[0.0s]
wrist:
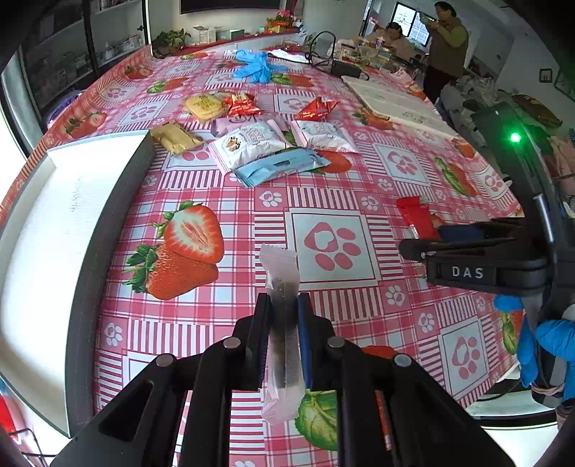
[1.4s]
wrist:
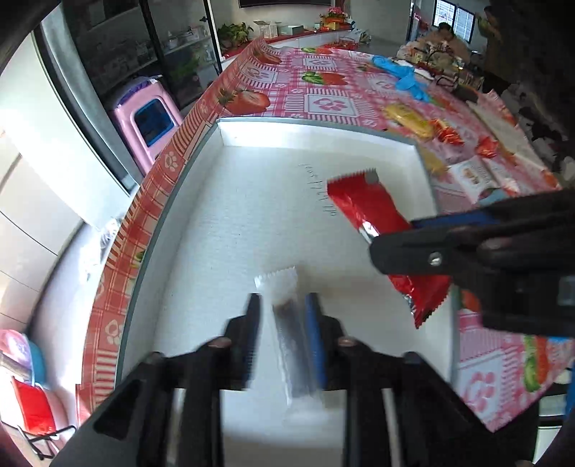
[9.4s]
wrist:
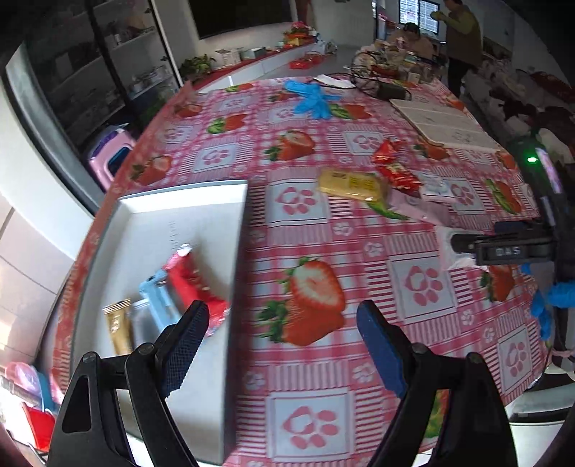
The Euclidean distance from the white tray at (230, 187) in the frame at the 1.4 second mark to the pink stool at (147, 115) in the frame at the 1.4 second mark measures 96.3 cm.
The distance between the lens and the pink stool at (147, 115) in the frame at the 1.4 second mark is 74.7 cm.
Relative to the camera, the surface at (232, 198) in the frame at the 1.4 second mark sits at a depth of 17.5 cm.
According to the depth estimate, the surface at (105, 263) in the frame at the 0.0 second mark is 13.1 cm from the camera.
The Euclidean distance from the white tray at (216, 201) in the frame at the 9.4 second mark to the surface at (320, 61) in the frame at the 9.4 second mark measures 291.2 cm.
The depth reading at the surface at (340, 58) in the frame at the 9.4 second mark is 217.3 cm.
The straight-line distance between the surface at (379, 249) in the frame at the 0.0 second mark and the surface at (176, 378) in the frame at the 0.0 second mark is 17.8 cm.
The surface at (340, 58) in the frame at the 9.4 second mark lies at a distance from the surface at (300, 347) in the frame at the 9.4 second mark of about 338.7 cm.
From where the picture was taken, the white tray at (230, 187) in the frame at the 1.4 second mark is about 18.0 cm away.
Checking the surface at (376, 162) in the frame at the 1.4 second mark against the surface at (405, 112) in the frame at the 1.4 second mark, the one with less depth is the surface at (376, 162) in the frame at the 1.4 second mark.
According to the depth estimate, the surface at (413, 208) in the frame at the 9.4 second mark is 22.4 cm from the camera.
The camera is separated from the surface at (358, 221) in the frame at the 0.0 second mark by 19.3 cm.
